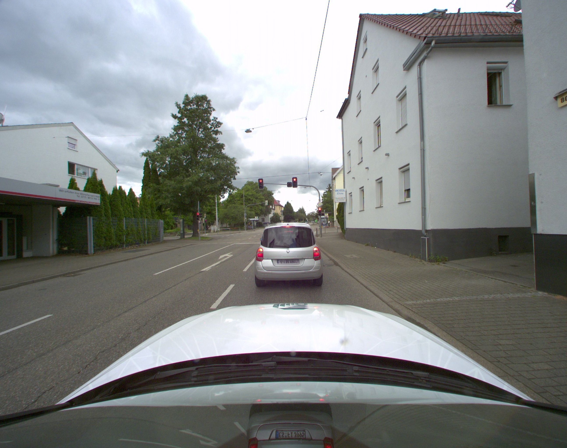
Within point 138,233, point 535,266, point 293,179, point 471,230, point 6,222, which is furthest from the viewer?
point 293,179

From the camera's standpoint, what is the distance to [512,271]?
5.19 meters

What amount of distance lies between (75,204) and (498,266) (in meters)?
18.8

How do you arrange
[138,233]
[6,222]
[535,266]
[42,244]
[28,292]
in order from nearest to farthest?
[535,266], [28,292], [6,222], [42,244], [138,233]

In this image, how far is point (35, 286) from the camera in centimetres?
628

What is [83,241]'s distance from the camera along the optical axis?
479 inches

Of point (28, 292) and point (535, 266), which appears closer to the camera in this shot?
point (535, 266)

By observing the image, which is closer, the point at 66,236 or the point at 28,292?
the point at 28,292

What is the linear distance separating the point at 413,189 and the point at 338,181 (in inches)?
1298

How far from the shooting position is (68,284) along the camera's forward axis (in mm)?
6265

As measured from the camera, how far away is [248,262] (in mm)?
8351

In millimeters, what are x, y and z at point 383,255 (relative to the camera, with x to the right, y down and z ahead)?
(3872, 1303, 8547)

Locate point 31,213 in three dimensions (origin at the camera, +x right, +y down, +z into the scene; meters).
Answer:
(-14.45, -0.51, 11.97)

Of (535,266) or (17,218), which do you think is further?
(17,218)

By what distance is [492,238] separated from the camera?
22.9 feet

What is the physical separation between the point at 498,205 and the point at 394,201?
321 cm

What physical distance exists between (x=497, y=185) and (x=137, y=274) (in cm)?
1234

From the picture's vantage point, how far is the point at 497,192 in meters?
7.02

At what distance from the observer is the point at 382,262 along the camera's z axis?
721 centimetres

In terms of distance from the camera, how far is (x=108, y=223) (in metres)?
13.3

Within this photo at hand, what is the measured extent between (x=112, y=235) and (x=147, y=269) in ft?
27.5

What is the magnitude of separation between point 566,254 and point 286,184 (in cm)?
1962

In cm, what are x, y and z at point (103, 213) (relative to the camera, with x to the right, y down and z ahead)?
(-1130, -57, 1302)
